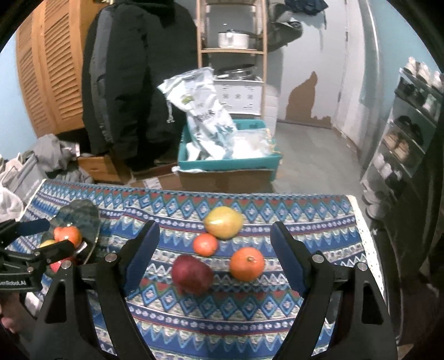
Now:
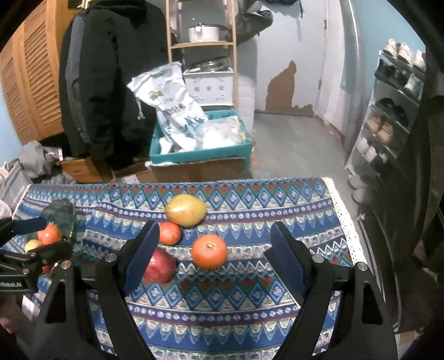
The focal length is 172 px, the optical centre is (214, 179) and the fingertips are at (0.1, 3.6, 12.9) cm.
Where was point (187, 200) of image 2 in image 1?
[227, 213]
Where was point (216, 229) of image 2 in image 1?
[250, 242]
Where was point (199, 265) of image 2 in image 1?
[234, 277]
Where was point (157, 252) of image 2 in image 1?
[190, 262]
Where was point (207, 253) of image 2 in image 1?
[245, 266]
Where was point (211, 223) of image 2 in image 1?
[246, 235]
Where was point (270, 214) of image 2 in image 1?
[300, 229]
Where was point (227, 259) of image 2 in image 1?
[261, 271]
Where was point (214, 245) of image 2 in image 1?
[254, 258]
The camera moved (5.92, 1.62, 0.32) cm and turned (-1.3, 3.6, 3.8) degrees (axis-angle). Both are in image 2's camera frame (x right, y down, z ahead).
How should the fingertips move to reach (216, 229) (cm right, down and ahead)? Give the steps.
In image 1: (250, 242)
Lens distortion: too large to triangulate
Estimated depth ≈ 34.1 cm
Right of the camera ≈ 0.3 cm
Down from the camera ≈ 10.4 cm
Offset = (right, down, depth) - fingertips = (0.3, 10.4, 34.1) - (0.1, 3.6, 12.9) = (0.2, 6.8, 21.2) cm
Would closing now pinch that exact spot? no
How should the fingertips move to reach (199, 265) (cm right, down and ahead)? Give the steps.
In image 1: (234, 277)
Lens distortion: too large to triangulate
Estimated depth ≈ 26.1 cm
Right of the camera ≈ -2.6 cm
Down from the camera ≈ 14.4 cm
Offset = (right, down, depth) - fingertips = (-2.6, 14.4, 26.1) - (0.1, 3.6, 12.9) = (-2.7, 10.8, 13.2) cm
Would closing now pinch that exact spot? no
